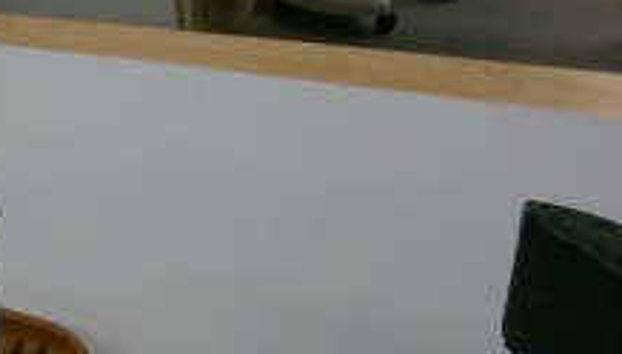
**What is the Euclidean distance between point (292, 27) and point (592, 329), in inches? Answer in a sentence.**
The segment joining point (292, 27) and point (592, 329) has a length of 74.1 inches.

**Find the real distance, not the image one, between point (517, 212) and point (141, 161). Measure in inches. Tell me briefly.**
Straight-line distance, point (517, 212) to point (141, 161): 7.0 inches.

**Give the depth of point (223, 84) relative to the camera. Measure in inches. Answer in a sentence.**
Point (223, 84) has a depth from the camera of 14.8 inches.

